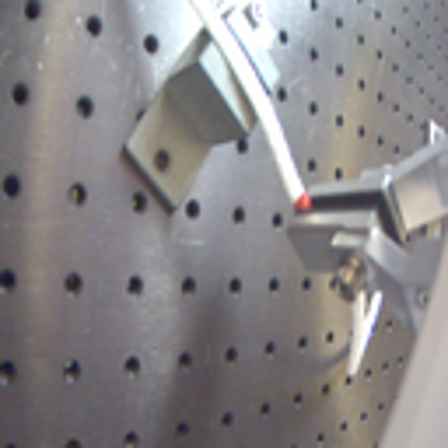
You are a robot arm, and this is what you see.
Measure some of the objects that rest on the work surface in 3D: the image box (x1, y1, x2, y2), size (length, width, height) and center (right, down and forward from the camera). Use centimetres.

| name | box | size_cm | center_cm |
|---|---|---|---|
| gray metal angle bracket | [126, 32, 256, 210] | [4.4, 3.0, 2.9] | [-1.2, -3.0, 13.9] |

